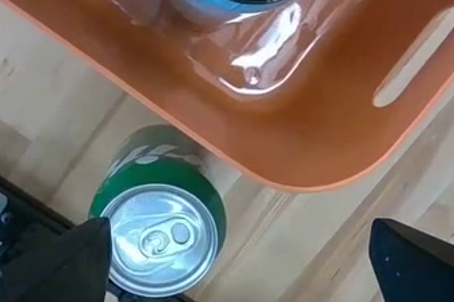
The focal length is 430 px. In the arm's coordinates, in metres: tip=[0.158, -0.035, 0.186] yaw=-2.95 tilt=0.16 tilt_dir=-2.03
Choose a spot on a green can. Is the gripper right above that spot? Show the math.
Green can: at (156, 198)
Spot straight below the gripper: (192, 126)
Offset right in the picture ≈ -0.024 m
Offset up in the picture ≈ -0.014 m
Picture right, in the arm's axes = (cos(yaw), sin(yaw)) = (cos(-2.95), sin(-2.95)) = (-0.982, -0.190)
Picture up, in the arm's axes = (-sin(yaw), cos(yaw)) = (0.190, -0.982)
Move = offset right · picture right + offset up · picture up = -0.024 · (-0.982, -0.190) + (-0.014) · (0.190, -0.982) = (0.021, 0.018) m
New position = tip + move = (0.158, -0.035) + (0.021, 0.018) = (0.179, -0.017) m
Length of the move = √(0.021² + 0.018²) = 0.028 m
Lined up (within 0.02 m)? 0.028 ≥ 0.02, so no
